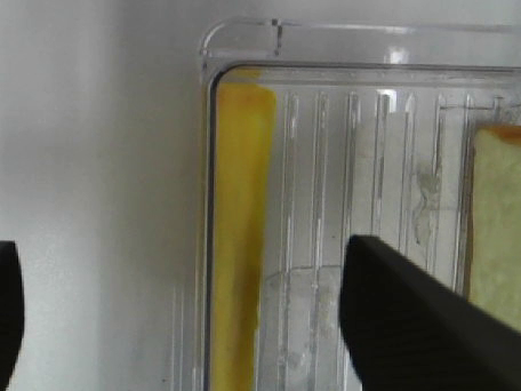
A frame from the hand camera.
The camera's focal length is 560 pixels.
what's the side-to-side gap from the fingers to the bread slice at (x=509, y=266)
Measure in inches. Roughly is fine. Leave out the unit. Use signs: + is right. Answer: +4
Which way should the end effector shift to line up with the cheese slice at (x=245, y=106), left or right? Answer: right
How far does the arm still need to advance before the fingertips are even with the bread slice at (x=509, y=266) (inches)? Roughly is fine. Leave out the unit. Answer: 2
